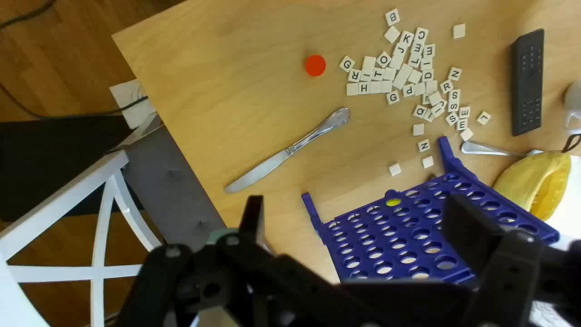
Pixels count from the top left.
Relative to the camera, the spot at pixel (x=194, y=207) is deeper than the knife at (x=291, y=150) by 31cm.
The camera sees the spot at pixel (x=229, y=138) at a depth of 55cm.
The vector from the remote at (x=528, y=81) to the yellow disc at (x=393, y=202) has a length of 30cm.
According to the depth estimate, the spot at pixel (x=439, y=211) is 49cm from the camera.
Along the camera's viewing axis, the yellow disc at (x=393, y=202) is 56cm out.
